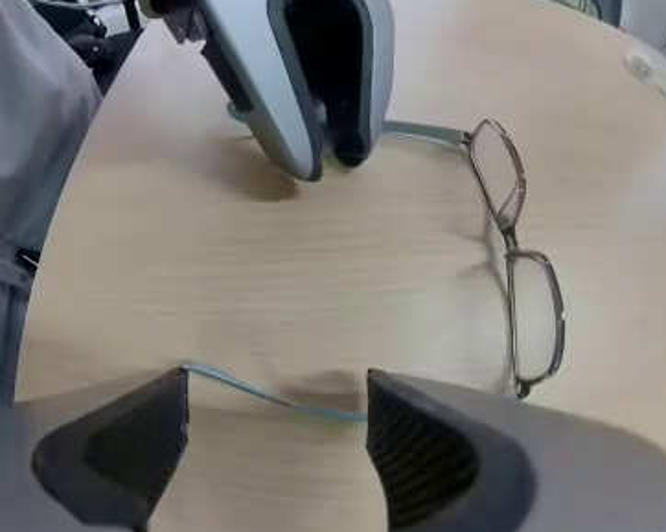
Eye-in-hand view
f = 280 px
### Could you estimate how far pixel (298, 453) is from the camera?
10.9 cm.

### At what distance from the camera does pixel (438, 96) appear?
18.4 cm.

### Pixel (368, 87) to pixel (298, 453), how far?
17.1 cm.

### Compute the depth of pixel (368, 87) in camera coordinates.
12.2 cm.

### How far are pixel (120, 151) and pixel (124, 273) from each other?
9.8 cm.

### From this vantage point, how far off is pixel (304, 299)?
13.2 cm.

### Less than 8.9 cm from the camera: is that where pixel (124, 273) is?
No.

